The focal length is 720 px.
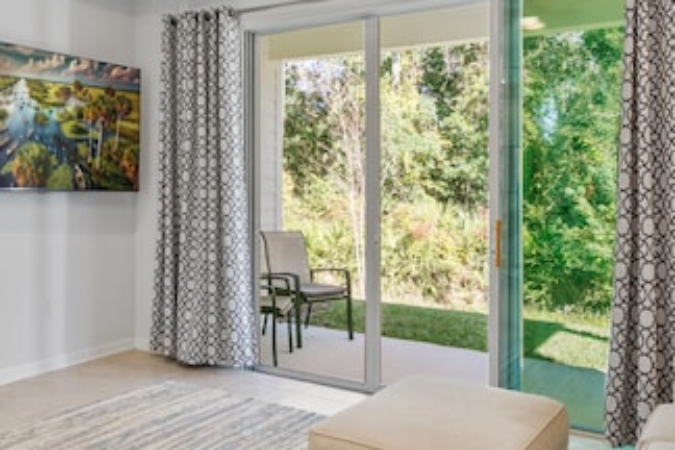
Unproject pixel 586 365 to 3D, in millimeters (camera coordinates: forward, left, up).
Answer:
(3901, -1230, -703)

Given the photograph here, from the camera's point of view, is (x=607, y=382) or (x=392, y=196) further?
(x=392, y=196)

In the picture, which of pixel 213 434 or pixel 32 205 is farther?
pixel 32 205

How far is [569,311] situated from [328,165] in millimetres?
1624

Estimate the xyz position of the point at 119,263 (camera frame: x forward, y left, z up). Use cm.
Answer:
(509, 158, -28)

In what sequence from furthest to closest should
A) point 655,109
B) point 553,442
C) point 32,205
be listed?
point 32,205, point 655,109, point 553,442

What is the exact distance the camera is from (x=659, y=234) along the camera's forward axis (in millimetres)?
3506

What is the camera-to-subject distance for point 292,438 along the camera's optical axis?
357cm

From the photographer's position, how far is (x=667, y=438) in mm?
2428

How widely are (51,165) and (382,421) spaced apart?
9.45 feet

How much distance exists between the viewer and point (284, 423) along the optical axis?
377 centimetres

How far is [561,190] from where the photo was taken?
3886 mm

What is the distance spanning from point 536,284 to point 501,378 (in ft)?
1.75

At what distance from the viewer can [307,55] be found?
466 cm

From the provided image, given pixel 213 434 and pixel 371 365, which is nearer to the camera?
pixel 213 434

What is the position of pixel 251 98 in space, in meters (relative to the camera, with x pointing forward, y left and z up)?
(4.84, 0.59, 0.86)

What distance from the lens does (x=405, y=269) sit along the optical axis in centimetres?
443

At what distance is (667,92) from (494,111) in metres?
0.81

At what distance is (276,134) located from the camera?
4770 millimetres

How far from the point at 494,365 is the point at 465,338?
1.06ft

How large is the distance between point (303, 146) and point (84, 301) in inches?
72.4

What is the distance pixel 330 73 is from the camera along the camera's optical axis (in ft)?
15.0

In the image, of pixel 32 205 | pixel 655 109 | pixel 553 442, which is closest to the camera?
pixel 553 442
